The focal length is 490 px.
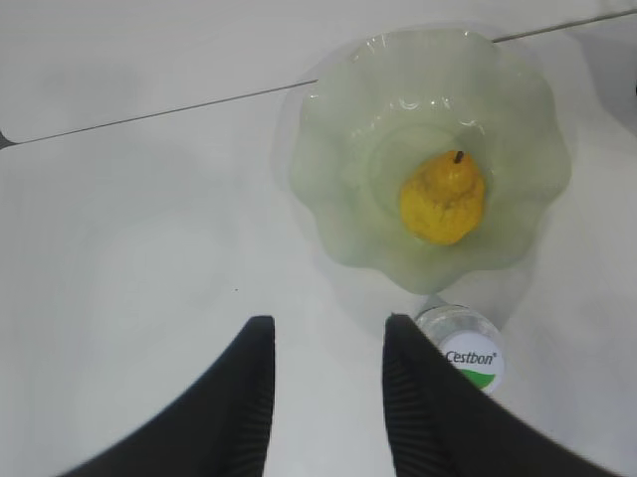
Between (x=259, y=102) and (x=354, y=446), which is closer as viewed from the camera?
(x=354, y=446)

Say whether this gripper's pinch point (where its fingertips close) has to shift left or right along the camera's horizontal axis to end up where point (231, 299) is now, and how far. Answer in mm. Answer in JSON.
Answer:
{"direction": "left", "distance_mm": 83}

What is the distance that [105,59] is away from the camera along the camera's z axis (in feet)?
1.730

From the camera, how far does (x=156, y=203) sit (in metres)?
0.484

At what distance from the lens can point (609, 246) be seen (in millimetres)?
403

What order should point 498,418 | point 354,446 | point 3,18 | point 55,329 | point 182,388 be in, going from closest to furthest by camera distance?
point 498,418 → point 354,446 → point 182,388 → point 55,329 → point 3,18

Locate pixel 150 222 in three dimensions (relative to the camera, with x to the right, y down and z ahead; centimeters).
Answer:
(-16.5, -0.1, 48.1)

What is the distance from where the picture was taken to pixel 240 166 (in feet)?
1.562

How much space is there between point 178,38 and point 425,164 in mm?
303

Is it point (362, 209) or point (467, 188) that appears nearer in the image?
point (467, 188)

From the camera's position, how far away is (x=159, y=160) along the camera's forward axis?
493mm

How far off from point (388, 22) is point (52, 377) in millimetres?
468

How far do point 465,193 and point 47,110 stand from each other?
0.442 metres

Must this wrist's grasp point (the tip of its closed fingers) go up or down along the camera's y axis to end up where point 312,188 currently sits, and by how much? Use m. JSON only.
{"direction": "up", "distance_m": 0.061}

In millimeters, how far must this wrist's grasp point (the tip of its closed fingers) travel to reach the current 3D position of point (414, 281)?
273

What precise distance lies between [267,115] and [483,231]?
23.1cm

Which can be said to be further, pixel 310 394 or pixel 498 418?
pixel 310 394

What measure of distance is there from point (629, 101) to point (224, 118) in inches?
14.42

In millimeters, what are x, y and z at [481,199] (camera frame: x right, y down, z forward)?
(125, -18, 379)

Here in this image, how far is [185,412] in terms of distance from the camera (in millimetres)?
78

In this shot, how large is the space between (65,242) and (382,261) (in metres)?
0.320

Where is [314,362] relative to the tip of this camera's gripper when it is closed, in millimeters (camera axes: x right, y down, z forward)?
(-6, 90, 306)

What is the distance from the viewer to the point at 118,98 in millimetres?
515

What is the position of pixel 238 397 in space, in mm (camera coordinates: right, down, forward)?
(-13, 29, 82)

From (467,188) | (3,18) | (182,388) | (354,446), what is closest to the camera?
(467,188)

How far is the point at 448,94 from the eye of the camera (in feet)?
1.430

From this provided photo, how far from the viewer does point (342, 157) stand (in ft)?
1.465
